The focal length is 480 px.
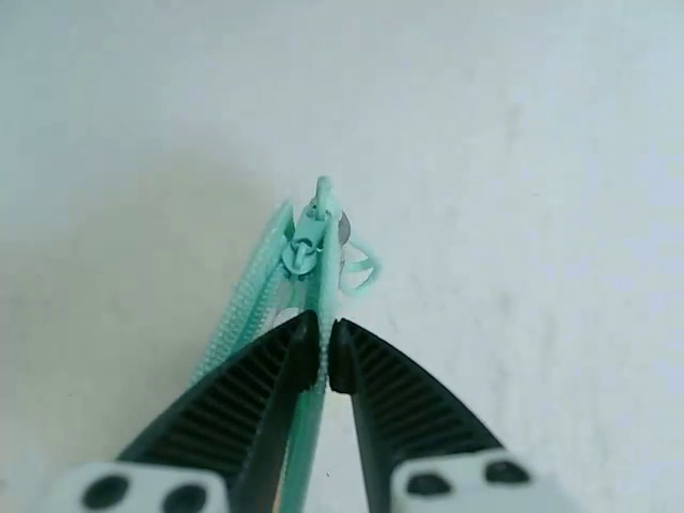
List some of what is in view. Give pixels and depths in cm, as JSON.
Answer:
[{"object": "zip slider", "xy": [301, 249], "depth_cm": 16.2}]

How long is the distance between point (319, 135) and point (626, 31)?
233mm

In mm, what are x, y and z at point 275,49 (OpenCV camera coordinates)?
(-54, -145, 338)

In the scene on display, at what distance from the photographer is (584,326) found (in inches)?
12.42

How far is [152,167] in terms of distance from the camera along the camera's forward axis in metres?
0.324

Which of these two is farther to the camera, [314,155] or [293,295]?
[314,155]

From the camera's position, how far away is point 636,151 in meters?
0.333

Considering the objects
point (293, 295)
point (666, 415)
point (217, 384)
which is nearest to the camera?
point (217, 384)

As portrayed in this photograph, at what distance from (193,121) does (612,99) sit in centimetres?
29.1

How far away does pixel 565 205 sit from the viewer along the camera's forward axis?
327 mm

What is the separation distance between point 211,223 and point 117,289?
0.237 feet

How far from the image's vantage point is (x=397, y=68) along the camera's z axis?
0.338 m

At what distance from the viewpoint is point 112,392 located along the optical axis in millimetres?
304

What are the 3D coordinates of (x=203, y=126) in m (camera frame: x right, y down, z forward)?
(-0.102, -0.089, 0.329)

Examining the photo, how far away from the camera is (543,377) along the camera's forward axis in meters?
0.311

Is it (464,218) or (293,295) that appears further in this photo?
(464,218)

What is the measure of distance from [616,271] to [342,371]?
26.2cm

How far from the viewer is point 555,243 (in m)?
0.324
